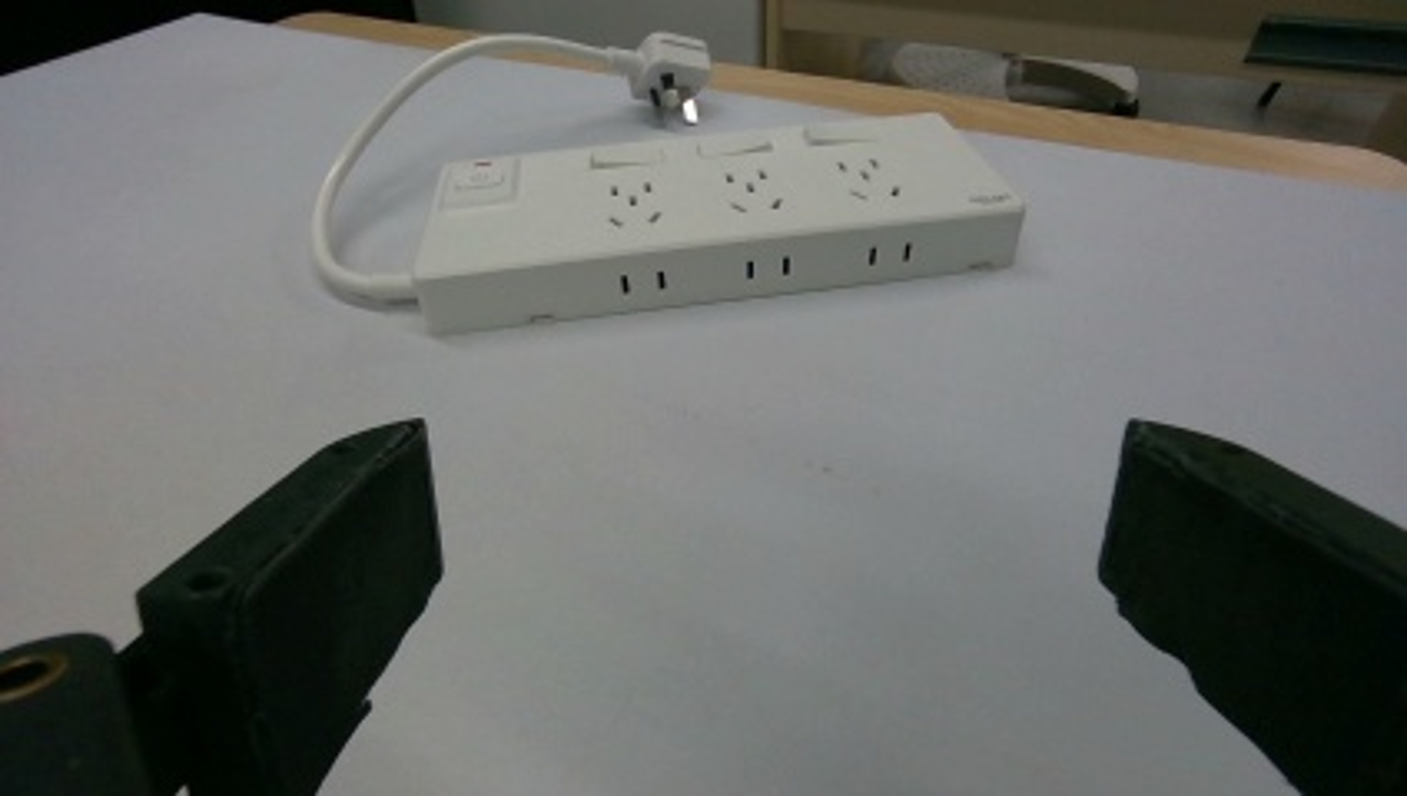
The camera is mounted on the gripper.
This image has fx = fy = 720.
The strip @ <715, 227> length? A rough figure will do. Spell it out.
Eight inches.

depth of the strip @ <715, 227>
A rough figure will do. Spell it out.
Ten inches.

